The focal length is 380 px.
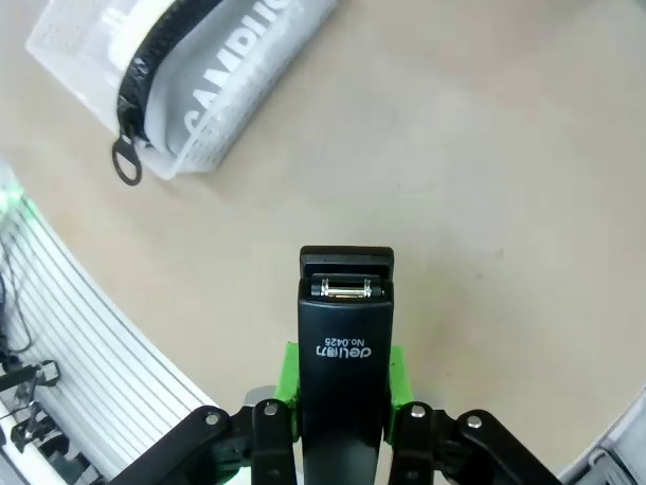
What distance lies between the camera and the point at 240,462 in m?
0.106

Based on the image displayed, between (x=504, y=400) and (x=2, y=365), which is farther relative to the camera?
(x=2, y=365)

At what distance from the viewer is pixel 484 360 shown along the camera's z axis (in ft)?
0.977

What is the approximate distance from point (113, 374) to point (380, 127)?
58.2 cm

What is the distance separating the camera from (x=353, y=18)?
297 millimetres

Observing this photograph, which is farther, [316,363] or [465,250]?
[465,250]

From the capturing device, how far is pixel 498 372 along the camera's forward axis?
11.64 inches

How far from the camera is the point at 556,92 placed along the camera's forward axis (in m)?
0.266

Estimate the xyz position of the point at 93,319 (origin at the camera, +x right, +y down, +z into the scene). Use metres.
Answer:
(-0.393, 0.130, 0.566)

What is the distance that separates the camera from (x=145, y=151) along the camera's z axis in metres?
0.270

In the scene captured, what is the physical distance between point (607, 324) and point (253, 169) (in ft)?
1.142

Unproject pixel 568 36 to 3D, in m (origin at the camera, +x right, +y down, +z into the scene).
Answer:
(0.219, -0.186, 0.257)

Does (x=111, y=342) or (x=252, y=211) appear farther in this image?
(x=111, y=342)

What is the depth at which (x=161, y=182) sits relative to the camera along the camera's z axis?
0.349 metres

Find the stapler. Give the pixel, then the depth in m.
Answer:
(346, 306), 0.118 m

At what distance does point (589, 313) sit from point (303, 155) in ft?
0.942

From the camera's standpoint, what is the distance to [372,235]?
1.021ft

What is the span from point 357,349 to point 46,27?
462 millimetres
